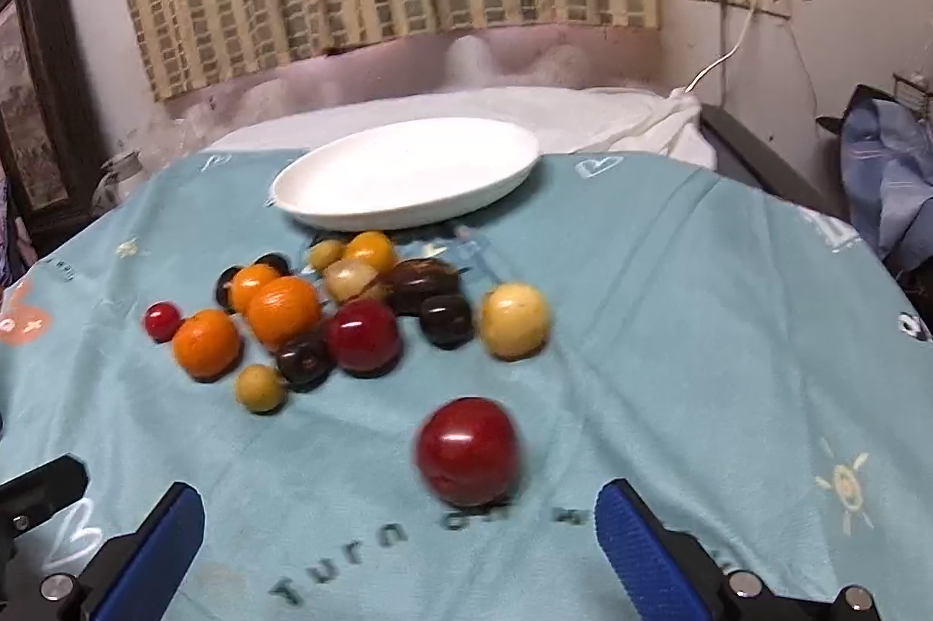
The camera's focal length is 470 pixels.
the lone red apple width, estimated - 39 millimetres
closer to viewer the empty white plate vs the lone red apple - The lone red apple
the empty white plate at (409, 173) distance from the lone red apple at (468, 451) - 367 millimetres
